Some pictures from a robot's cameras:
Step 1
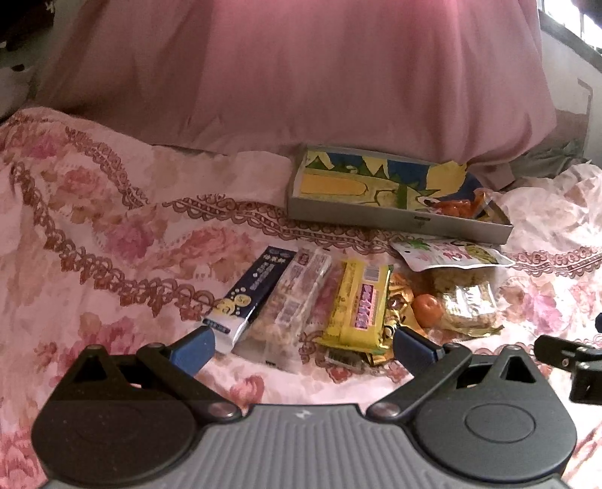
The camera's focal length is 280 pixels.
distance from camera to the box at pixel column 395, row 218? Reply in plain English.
The box at pixel column 395, row 218 has a depth from the camera of 0.351 meters.
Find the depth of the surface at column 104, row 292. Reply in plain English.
As far as I can tell, the surface at column 104, row 292 is 0.265 meters from the camera.
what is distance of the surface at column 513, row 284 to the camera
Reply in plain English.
The z-distance from the camera to the surface at column 513, row 284 is 0.288 meters.
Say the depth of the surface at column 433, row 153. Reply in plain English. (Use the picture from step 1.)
The camera sees the surface at column 433, row 153 at a depth of 0.531 meters.
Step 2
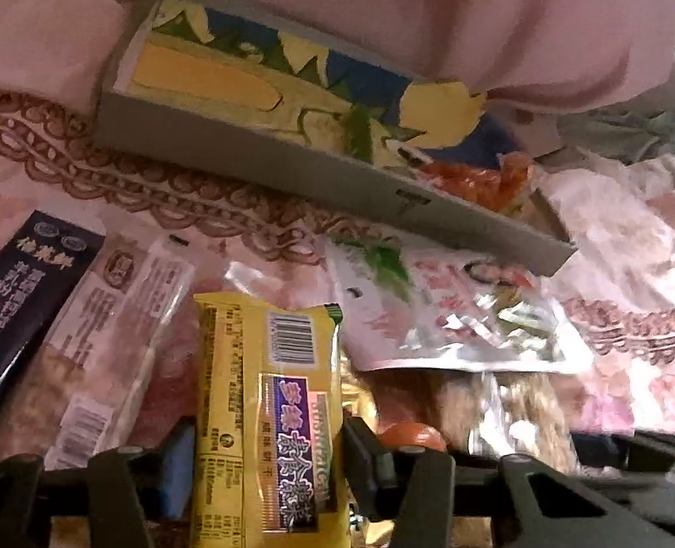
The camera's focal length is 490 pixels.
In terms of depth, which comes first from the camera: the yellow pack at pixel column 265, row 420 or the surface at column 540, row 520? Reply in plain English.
Of the yellow pack at pixel column 265, row 420 and the surface at column 540, row 520, nearest the camera position is the surface at column 540, row 520.
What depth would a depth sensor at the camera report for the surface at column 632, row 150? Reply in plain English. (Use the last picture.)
In camera coordinates, the surface at column 632, row 150 has a depth of 0.666 meters.
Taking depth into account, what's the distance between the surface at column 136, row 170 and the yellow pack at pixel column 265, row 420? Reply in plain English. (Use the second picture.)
A string stretched from the surface at column 136, row 170 to the yellow pack at pixel column 265, row 420 would measure 0.171 meters.
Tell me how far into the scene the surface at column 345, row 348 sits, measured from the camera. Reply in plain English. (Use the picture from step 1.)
The camera sees the surface at column 345, row 348 at a depth of 0.228 meters.
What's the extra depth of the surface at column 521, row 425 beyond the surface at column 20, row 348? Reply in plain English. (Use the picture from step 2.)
The range offset of the surface at column 521, row 425 beyond the surface at column 20, row 348 is 0.087 meters.
